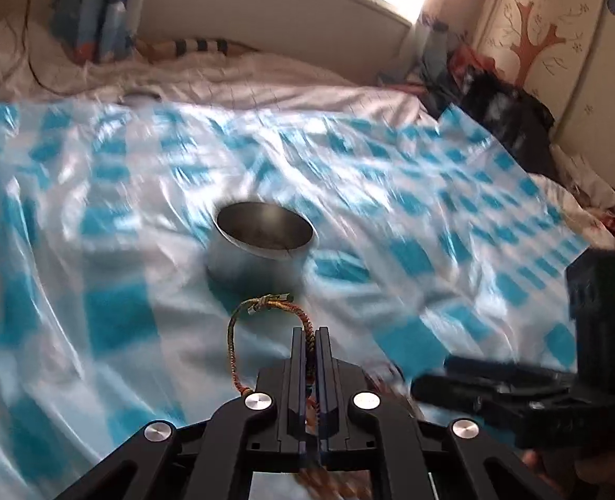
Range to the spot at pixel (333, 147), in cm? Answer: 62
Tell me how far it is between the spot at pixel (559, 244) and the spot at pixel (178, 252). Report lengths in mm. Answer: 788
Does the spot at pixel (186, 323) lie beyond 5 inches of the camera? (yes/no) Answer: Yes
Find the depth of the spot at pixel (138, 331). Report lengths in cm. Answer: 21
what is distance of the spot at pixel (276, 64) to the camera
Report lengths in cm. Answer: 96
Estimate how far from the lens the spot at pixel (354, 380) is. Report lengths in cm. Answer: 9
